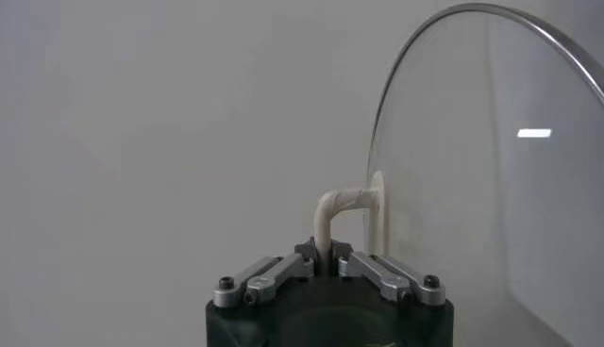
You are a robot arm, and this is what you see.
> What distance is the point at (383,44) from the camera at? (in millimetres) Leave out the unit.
533
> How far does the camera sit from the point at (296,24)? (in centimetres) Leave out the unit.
53.9
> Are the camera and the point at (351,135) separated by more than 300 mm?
yes
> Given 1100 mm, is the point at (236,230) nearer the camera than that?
yes
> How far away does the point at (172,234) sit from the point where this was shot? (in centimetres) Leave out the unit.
58.1
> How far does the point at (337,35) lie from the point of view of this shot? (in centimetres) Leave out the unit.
53.6
